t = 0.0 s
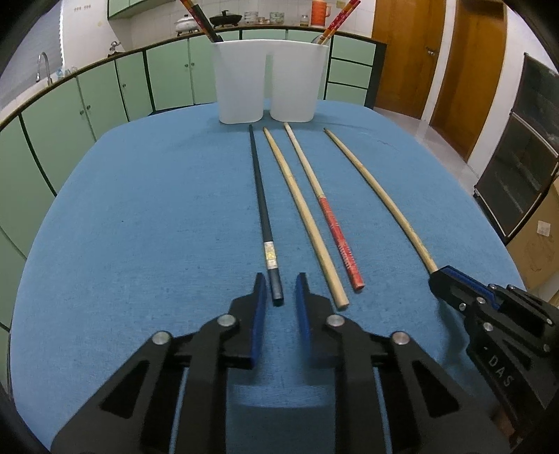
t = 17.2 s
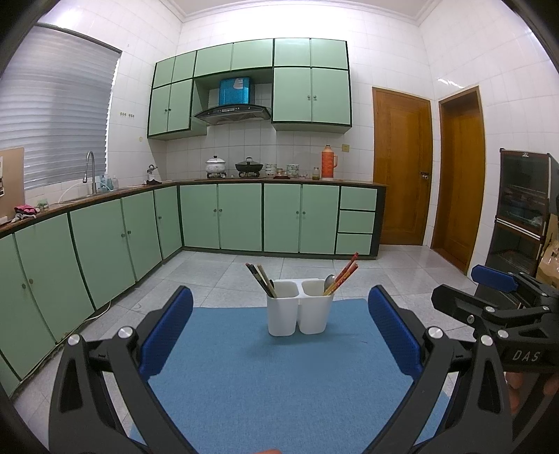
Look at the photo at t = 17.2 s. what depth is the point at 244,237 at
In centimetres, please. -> 218.0
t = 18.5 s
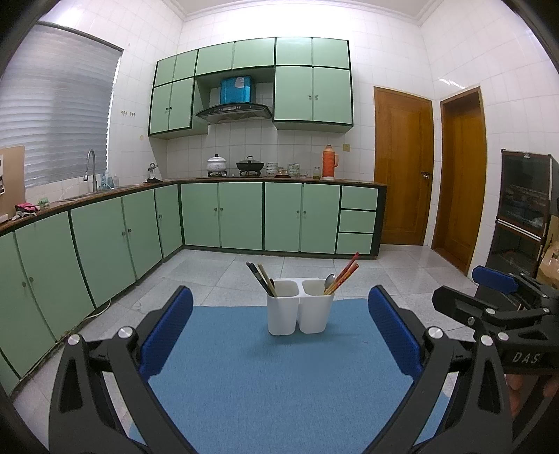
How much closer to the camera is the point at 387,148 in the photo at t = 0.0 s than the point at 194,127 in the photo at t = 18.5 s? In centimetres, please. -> 181.8
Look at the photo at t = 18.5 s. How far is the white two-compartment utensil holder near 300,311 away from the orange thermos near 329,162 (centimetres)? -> 175.4
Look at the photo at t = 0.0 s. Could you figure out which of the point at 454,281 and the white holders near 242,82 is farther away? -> white holders near 242,82
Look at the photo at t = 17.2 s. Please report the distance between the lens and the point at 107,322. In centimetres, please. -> 97.3
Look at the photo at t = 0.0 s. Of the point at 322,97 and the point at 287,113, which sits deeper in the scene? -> point at 322,97
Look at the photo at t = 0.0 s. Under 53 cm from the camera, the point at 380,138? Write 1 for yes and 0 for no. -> 1
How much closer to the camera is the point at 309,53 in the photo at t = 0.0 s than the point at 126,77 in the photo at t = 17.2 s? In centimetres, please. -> 121.0
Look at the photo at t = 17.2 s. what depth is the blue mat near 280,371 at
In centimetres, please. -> 36.9
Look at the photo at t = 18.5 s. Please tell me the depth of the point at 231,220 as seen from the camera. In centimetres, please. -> 214.2
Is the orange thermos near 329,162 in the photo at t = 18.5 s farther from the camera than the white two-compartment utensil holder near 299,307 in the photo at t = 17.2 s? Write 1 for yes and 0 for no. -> 1
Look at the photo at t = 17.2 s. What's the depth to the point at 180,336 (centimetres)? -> 43.5
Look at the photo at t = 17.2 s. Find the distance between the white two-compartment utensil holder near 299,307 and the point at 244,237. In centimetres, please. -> 177.4
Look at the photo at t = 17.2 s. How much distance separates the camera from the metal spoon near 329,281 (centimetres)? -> 48.0
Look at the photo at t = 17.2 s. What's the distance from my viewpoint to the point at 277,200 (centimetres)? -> 203.6
